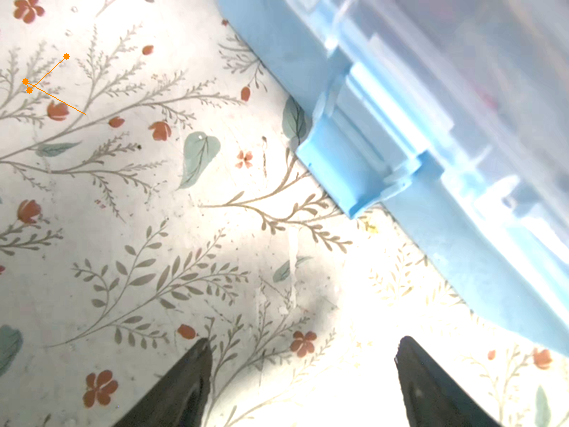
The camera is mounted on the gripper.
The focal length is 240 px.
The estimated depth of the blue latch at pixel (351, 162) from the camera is 0.116 m.
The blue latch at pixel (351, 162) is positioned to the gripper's right.
